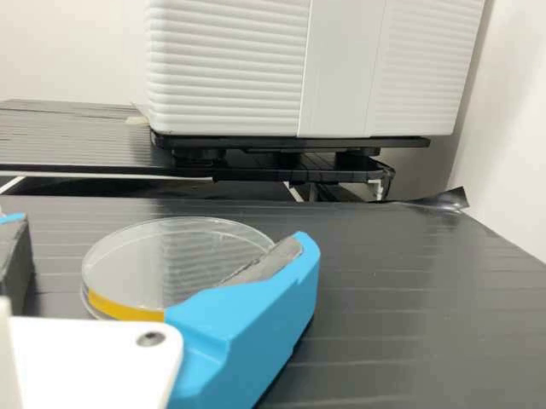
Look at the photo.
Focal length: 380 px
Prompt: what is distance of point (538, 364) to the camera
Give it in mm. Digits only.
Response: 138

Prompt: How far away from the viewer does point (531, 169) sit (mm)? Digits only.
Response: 363

Prompt: Report the depth value at point (410, 250). Give it in mm. Digits only.
Response: 221

